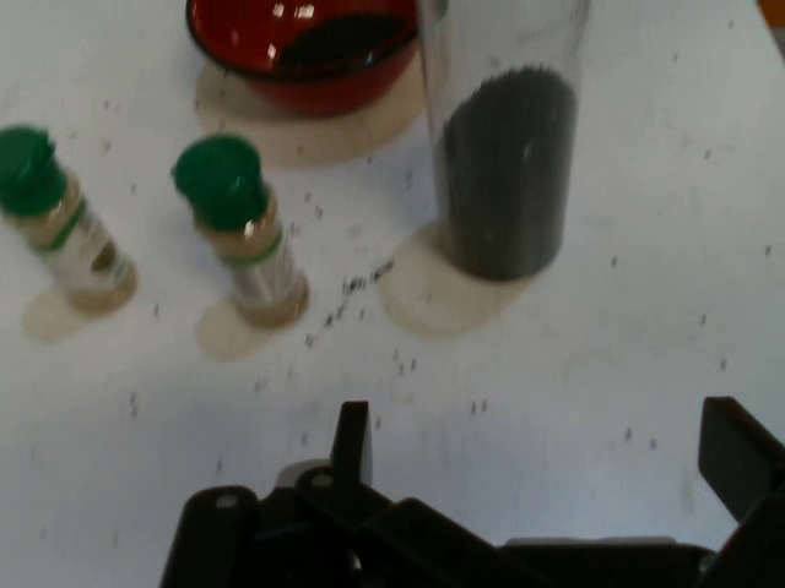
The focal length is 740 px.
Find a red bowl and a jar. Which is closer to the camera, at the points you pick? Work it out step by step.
Red bowl: at (243, 36), depth: about 47.2 cm
Jar: at (499, 58), depth: about 26.4 cm
Comparison: 26.4 < 47.2
Closer: jar
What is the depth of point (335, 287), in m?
0.386
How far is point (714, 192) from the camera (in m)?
0.387
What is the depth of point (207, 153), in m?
0.307
